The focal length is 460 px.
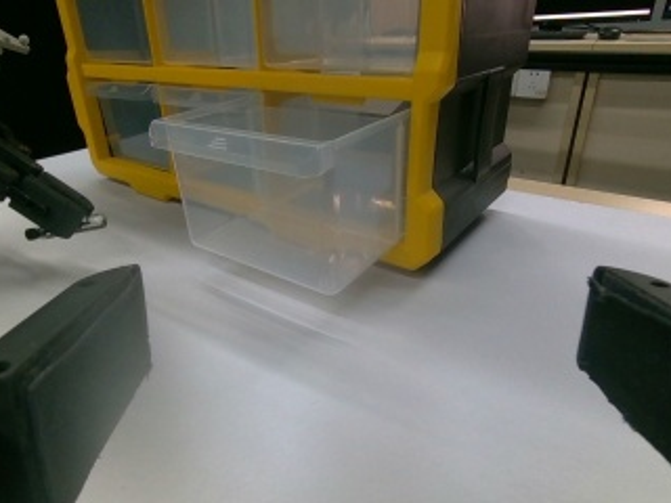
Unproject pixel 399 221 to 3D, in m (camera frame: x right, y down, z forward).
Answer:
(0.038, -0.018, 0.272)

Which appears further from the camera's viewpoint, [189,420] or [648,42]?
[648,42]

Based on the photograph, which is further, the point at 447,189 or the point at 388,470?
the point at 447,189

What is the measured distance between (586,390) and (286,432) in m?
0.133

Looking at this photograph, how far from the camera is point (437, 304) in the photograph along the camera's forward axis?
267mm

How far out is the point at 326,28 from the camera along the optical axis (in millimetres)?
272

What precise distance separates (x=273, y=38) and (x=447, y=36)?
0.122 m

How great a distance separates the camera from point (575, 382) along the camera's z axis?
0.686 ft

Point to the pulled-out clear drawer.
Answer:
[296, 193]

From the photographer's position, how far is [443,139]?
0.887ft

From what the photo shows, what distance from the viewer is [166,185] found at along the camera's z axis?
0.406 meters

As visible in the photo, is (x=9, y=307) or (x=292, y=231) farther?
(x=9, y=307)

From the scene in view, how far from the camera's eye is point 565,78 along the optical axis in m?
1.183

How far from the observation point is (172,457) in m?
0.175

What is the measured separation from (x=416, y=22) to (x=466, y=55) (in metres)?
0.035

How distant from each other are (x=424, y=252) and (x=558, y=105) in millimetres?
1143

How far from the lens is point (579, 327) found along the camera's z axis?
245 millimetres

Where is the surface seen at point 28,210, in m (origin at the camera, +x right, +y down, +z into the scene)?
(-0.190, -0.025, 0.274)
